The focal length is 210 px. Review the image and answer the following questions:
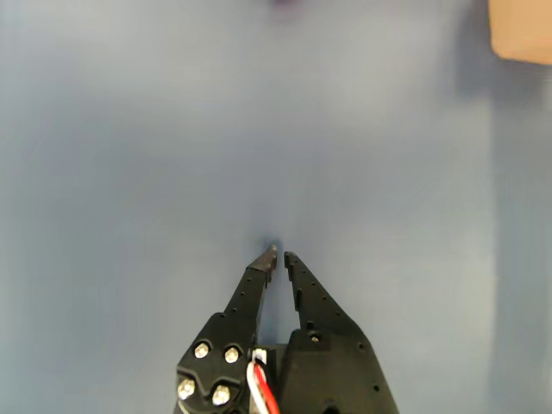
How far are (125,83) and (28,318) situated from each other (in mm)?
207

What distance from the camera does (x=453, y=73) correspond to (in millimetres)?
170

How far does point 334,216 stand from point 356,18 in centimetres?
16.5

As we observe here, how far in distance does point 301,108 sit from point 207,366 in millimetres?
173

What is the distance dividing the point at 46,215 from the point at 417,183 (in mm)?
300

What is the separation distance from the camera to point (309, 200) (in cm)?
16.8

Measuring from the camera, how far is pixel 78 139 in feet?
0.563

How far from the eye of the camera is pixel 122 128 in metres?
0.172

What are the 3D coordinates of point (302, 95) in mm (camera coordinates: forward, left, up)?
(171, -27, 90)

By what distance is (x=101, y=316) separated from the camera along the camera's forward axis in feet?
0.543

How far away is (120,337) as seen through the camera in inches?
6.48

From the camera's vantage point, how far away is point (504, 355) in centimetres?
16.1

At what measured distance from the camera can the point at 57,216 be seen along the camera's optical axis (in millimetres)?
169

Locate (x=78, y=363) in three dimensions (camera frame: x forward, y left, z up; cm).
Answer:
(16.4, 15.1, -12.4)

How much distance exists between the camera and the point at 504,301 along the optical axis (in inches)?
6.41

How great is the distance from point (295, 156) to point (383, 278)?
0.384ft

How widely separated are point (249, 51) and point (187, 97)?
6.3 centimetres

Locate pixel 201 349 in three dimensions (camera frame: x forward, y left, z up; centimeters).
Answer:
(8.1, 2.6, -5.5)
